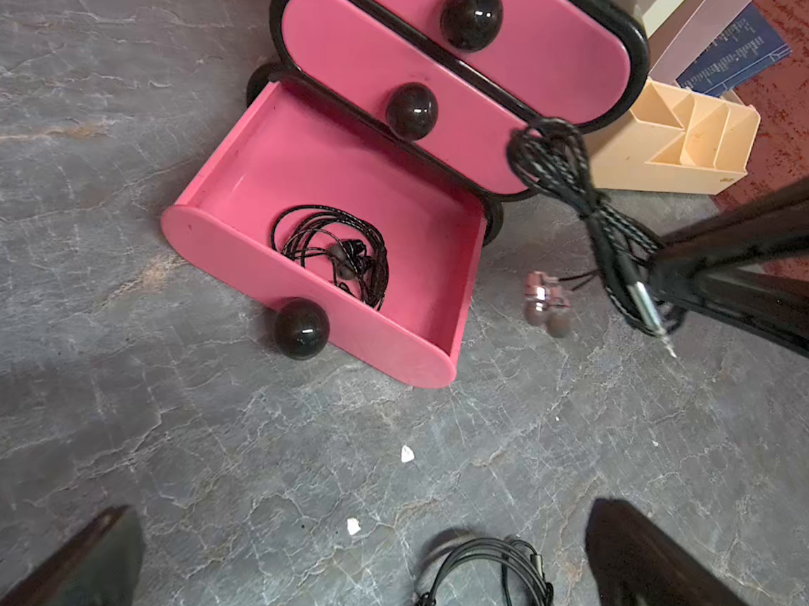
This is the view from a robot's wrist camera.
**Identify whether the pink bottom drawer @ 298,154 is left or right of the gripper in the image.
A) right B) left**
B

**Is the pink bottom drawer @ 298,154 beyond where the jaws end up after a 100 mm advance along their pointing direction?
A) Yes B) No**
A

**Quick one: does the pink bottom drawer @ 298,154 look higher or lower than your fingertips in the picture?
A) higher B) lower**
A

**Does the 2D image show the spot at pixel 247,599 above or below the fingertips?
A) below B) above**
A

